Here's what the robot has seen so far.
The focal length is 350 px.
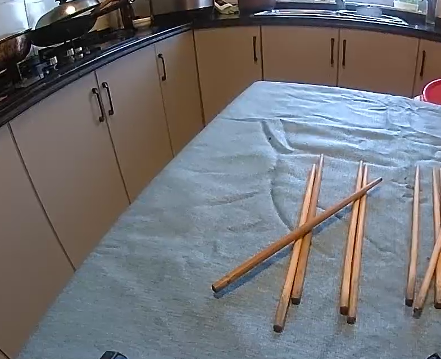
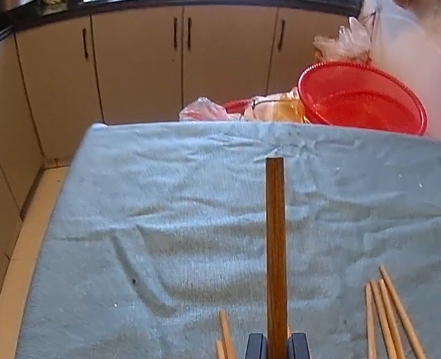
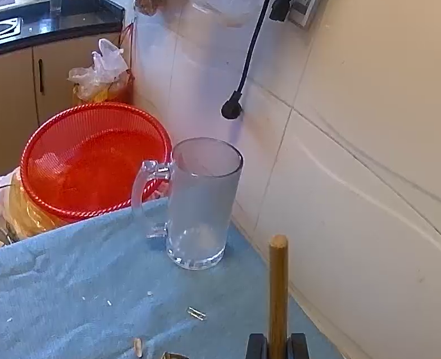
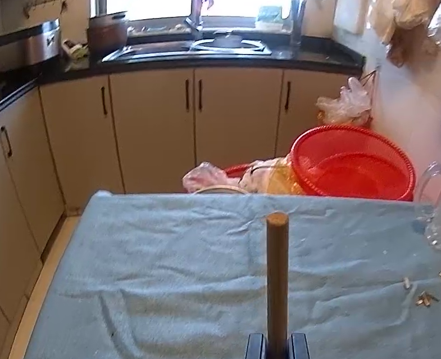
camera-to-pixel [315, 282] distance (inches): 17.0
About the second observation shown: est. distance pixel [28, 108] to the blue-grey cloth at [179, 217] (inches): 55.9
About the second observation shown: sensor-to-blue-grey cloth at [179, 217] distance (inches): 14.8
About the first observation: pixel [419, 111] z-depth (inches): 22.8
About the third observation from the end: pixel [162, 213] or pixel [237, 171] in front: pixel [162, 213]
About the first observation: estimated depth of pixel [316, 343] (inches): 8.6
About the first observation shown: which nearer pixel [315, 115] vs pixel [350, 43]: pixel [315, 115]
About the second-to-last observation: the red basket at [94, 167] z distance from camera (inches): 32.6
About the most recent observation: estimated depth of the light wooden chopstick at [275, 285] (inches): 3.9
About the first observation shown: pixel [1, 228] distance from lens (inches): 32.0
